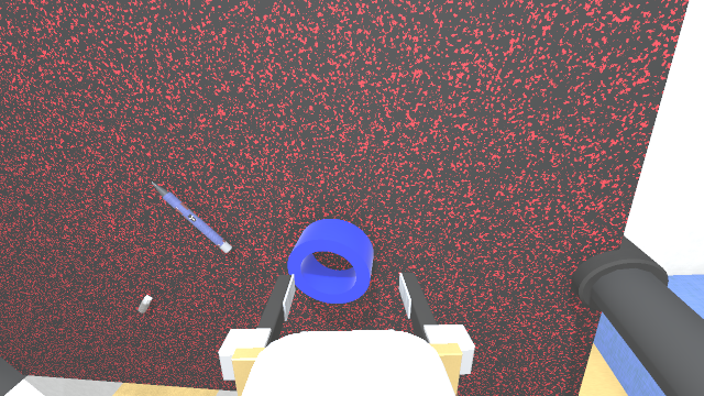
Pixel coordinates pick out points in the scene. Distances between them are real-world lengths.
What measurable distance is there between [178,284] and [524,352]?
23.97 inches

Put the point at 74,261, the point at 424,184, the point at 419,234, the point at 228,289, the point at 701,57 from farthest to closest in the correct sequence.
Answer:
the point at 701,57 → the point at 74,261 → the point at 228,289 → the point at 419,234 → the point at 424,184

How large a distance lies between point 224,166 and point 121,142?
0.152 m

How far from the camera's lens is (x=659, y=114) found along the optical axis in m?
0.930

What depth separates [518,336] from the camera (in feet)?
1.381

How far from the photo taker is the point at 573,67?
0.251 meters

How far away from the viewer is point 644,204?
1.076m

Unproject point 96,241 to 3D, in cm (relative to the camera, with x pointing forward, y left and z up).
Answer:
(48.3, 45.7, -7.8)

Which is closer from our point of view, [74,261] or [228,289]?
[228,289]

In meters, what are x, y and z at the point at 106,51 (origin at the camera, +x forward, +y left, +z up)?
(0.317, 0.288, 0.172)

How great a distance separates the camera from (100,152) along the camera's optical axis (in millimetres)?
388

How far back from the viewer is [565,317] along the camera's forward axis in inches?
15.30

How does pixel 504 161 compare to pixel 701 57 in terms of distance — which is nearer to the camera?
pixel 504 161

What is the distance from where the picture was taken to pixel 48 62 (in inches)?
13.23

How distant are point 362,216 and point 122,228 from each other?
41.1 cm

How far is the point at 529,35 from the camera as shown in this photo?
0.245 metres

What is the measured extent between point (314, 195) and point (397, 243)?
0.134m
